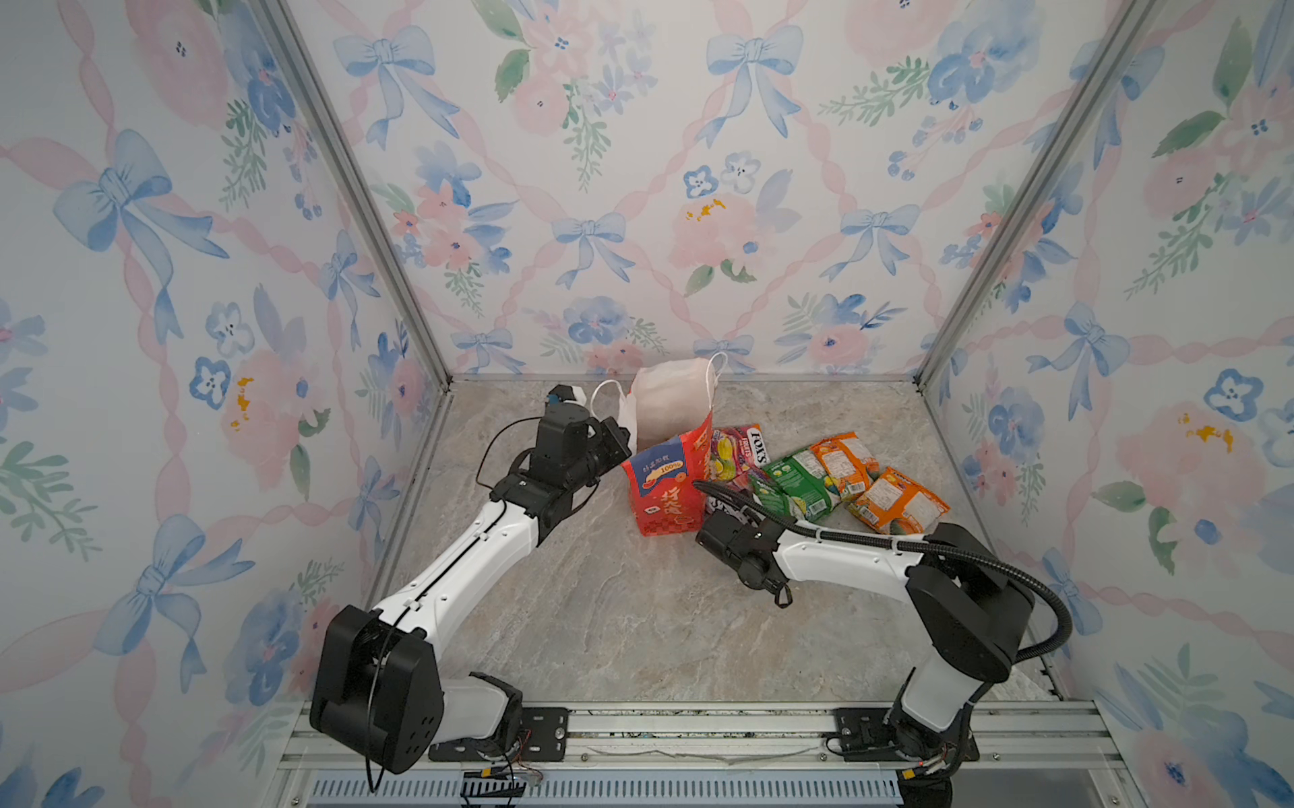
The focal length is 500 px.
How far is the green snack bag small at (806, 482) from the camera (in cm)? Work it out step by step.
Edges: (783, 454), (828, 511)
Real size ≈ 14.2 cm
Apparent size = √((828 - 783)² + (511 - 454)²) = 73 px
Distance from the camera = focal length × real size / apparent size = 500 × 14.2 / 73 = 97.3 cm
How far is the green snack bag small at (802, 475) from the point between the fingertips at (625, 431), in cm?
40.7
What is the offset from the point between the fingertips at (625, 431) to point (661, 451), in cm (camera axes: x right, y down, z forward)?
5.8, 3.1, -4.4
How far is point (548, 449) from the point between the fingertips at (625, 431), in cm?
22.9
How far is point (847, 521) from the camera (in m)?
0.991
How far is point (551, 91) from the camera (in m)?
0.802
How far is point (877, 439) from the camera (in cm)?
111.8
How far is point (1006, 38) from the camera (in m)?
0.748
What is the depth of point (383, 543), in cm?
100.4
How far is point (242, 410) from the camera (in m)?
0.646
